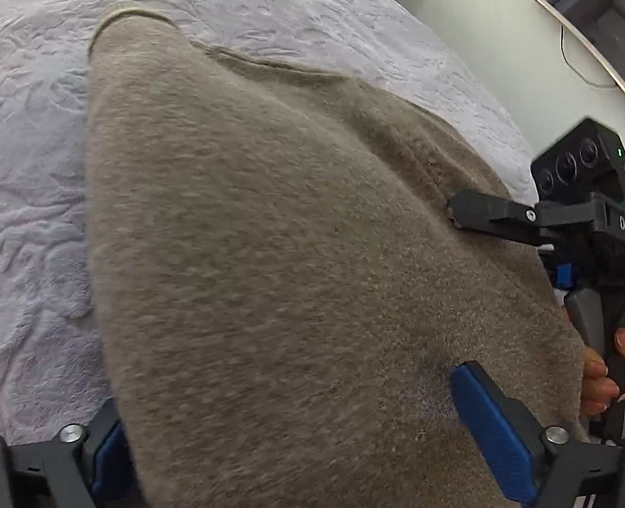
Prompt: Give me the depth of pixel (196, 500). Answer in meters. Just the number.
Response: 0.050

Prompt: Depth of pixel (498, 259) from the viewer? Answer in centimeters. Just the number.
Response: 14.9

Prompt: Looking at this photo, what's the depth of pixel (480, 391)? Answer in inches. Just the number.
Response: 3.3

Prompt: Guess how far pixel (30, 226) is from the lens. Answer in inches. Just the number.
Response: 3.3

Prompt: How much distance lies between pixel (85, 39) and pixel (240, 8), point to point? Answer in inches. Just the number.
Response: 4.9

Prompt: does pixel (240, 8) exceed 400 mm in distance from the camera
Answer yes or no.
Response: No

